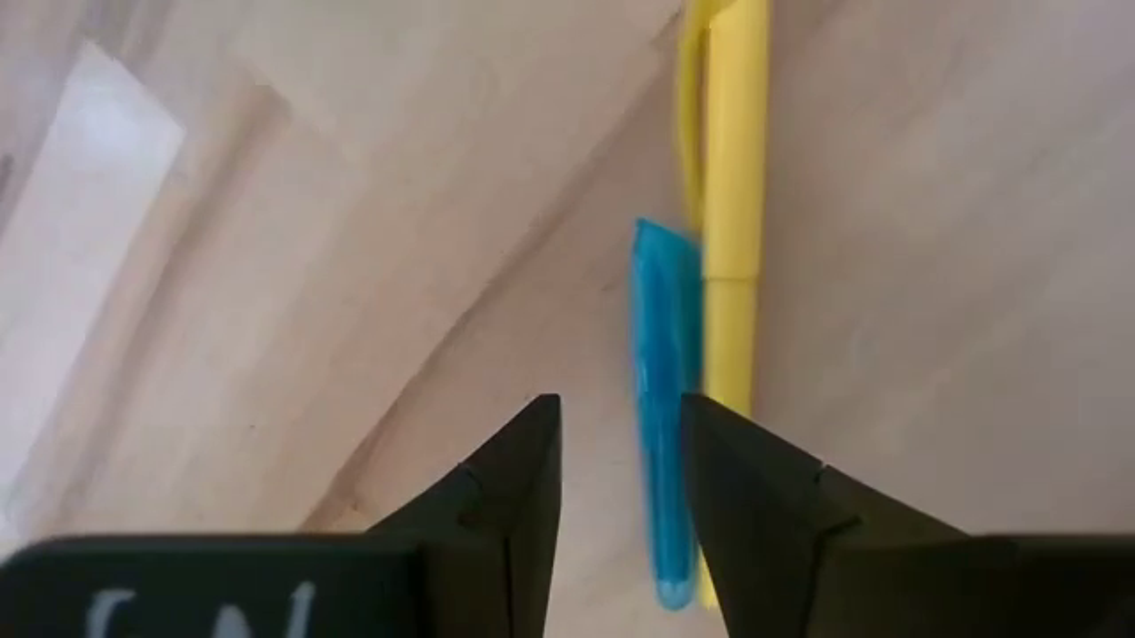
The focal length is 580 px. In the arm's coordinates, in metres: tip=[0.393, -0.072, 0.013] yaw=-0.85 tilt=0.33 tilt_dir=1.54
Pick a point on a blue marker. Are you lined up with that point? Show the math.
Blue marker: at (660, 408)
Spot straight below the gripper: (639, 397)
Offset right in the picture ~ 0.004 m
Offset up in the picture ~ -0.003 m
Picture right, in the arm's axes = (cos(yaw), sin(yaw)) = (cos(-0.85), sin(-0.85)) = (0.660, -0.751)
Picture up, in the arm's axes = (-sin(yaw), cos(yaw)) = (0.751, 0.660)
Move = offset right * picture right + offset up * picture up = 0.004 * (0.660, -0.751) + (-0.003) * (0.751, 0.660) = (0.000, -0.005) m
Goal = tip + move = (0.393, -0.072) + (0.000, -0.005) = (0.393, -0.077) m
Length of the move = sqrt(0.000**2 + (-0.005)**2) = 0.005 m
Lined up (within 0.02 m)? 0.005 < 0.02, so yes
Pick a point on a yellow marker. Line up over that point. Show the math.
Yellow marker: at (731, 231)
Spot straight below the gripper: (639, 397)
Offset right in the picture ~ 0.019 m
Offset up in the picture ~ 0.037 m
Picture right, in the arm's axes = (cos(yaw), sin(yaw)) = (cos(-0.85), sin(-0.85)) = (0.660, -0.751)
Picture up, in the arm's axes = (-sin(yaw), cos(yaw)) = (0.751, 0.660)
Move = offset right * picture right + offset up * picture up = 0.019 * (0.660, -0.751) + 0.037 * (0.751, 0.660) = (0.040, 0.010) m
Goal = tip + move = (0.393, -0.072) + (0.040, 0.010) = (0.433, -0.062) m
Length of the move = sqrt(0.040**2 + 0.010**2) = 0.041 m
Lined up to begin with (within 0.02 m)? 0.041 >= 0.02, so no
